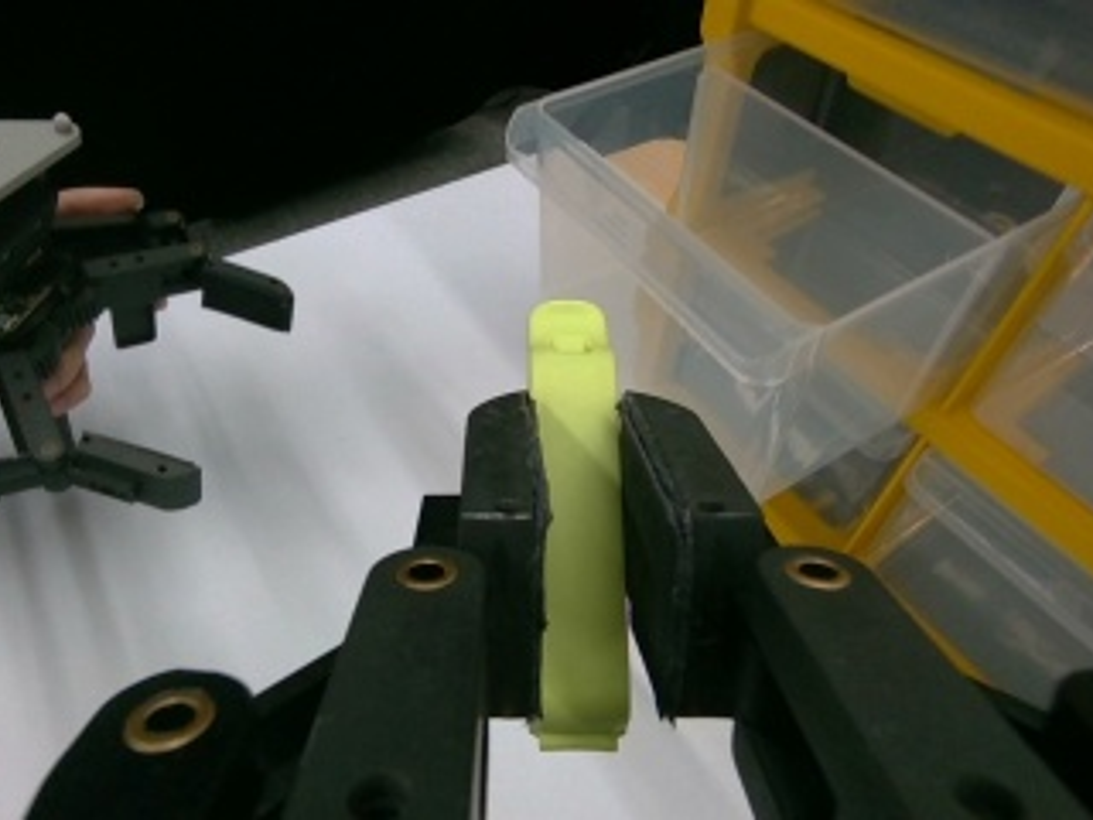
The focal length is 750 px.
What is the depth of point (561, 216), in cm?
24.4
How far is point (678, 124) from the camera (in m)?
0.26
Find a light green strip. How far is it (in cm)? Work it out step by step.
Location: (568, 353)
Opposite edges: (576, 302), (581, 749)
Apparent size = sqrt((581 - 576)^2 + (749 - 302)^2) = 447 px
Physical size ≈ 5.6 cm
Distance = focal length * physical size / apparent size = 750 * 5.6 / 447 = 9.4 cm
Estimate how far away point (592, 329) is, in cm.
10.0
